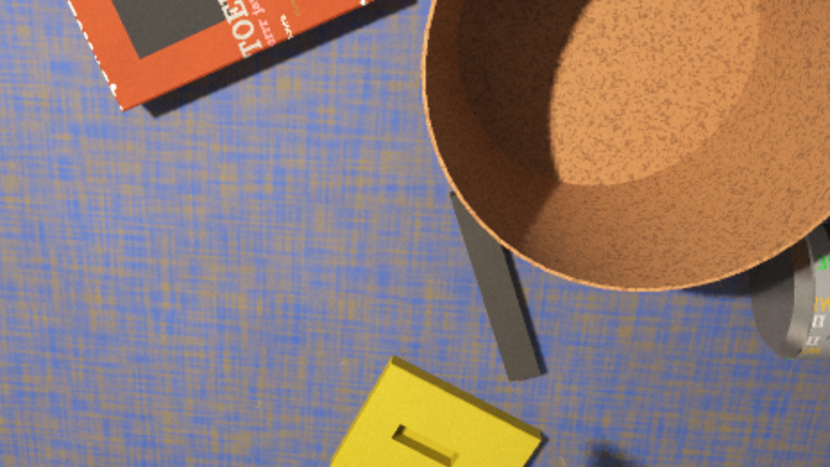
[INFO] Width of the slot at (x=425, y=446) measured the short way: 0.8 cm
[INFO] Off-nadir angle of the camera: 17°
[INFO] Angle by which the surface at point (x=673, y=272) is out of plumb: 1°
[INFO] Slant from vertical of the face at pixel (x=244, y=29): 90°
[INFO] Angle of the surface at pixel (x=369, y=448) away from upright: 90°
